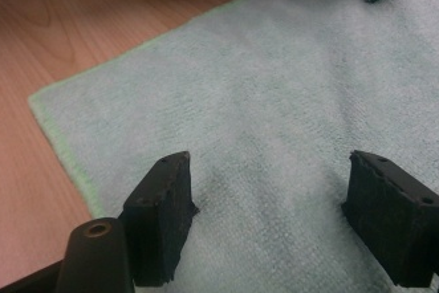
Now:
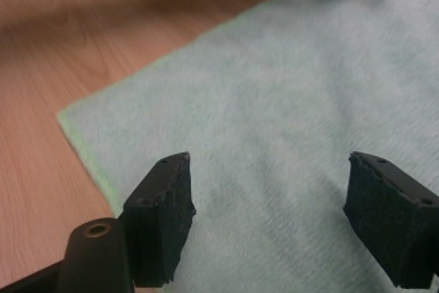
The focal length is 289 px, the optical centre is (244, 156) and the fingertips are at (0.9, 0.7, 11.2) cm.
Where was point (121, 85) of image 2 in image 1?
[104, 68]
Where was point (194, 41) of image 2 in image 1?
[187, 24]
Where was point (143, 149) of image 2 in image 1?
[128, 143]
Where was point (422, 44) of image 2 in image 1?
[426, 41]
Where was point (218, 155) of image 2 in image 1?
[210, 154]
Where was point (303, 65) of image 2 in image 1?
[303, 58]
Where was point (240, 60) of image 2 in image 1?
[237, 48]
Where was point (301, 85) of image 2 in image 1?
[301, 80]
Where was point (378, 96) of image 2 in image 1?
[380, 96]
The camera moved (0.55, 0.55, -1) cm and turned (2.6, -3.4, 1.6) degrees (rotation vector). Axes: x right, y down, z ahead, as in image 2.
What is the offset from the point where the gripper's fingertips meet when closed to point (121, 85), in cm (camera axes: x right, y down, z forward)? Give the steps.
In image 1: (104, 68)
Lens distortion: small
Corrected for the turn = (104, 68) rotated by (-2.6, 3.4, -1.6) degrees = (124, 88)
Disparity in x = 124 − 121 = 3 px, too small to triangulate
Depth by eye ≈ 16.5 cm
Right of the camera = (x − centre x) × depth / focal length = (121 − 244) × 16.5 / 289 = -7.0 cm
Down from the camera = (y − centre y) × depth / focal length = (85 − 156) × 16.5 / 289 = -4.1 cm
Offset = (right, down, depth) − fingertips = (-7.0, -4.1, 16.5) − (0.9, 0.7, 11.2) = (-7.9, -4.8, 5.3) cm
Between the fingers? no
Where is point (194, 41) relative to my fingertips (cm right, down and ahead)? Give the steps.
In image 1: (187, 24)
Lens distortion: small
Corrected for the turn = (187, 24) rotated by (-2.6, 3.4, -1.6) degrees = (202, 42)
Disparity in x = 202 − 194 = 8 px, too small to triangulate
Depth by eye ≈ 18.1 cm
Right of the camera = (x − centre x) × depth / focal length = (194 − 244) × 18.1 / 289 = -3.1 cm
Down from the camera = (y − centre y) × depth / focal length = (41 − 156) × 18.1 / 289 = -7.2 cm
Offset = (right, down, depth) − fingertips = (-3.1, -7.2, 18.1) − (0.9, 0.7, 11.2) = (-4.0, -7.9, 6.9) cm
Between the fingers? no
